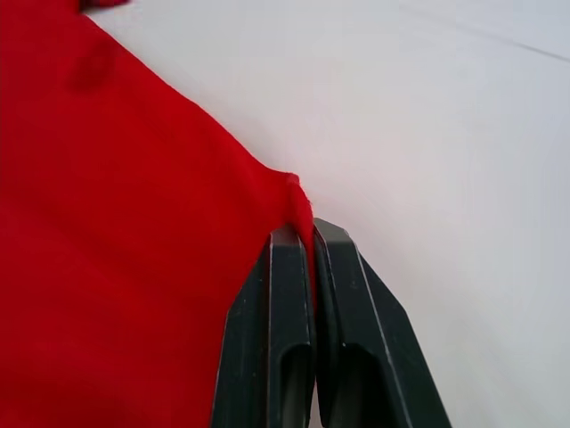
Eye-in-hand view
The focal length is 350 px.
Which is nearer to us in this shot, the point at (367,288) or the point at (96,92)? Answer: The closer one is the point at (367,288).
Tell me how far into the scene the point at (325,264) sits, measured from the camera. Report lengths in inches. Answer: It's 2.7 inches away.
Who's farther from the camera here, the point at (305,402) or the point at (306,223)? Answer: The point at (306,223) is the more distant one.
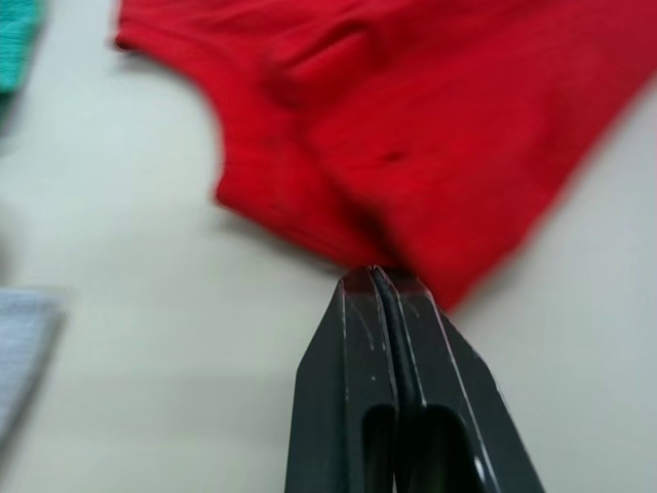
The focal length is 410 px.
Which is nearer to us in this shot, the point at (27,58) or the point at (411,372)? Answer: The closer one is the point at (411,372).
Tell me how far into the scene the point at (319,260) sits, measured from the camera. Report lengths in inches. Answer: It's 3.8 inches away.
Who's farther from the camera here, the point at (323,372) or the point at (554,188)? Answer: The point at (554,188) is the more distant one.
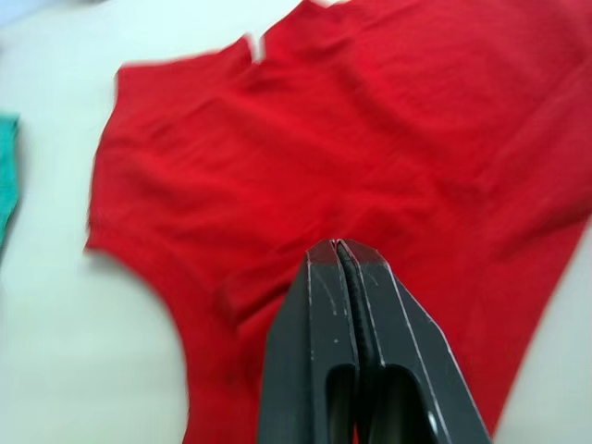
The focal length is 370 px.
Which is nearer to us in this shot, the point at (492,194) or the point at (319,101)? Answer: The closer one is the point at (492,194).
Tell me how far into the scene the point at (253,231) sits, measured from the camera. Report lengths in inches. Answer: It's 6.9 inches away.
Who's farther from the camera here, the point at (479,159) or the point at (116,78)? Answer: The point at (116,78) is the more distant one.
